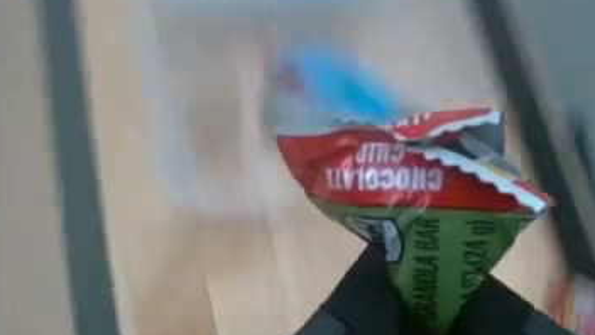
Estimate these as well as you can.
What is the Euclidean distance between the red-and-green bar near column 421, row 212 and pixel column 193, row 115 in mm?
325
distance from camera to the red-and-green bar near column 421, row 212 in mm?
79
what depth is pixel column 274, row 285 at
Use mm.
358
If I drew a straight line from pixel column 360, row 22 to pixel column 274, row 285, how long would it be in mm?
203
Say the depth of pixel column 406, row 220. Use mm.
80
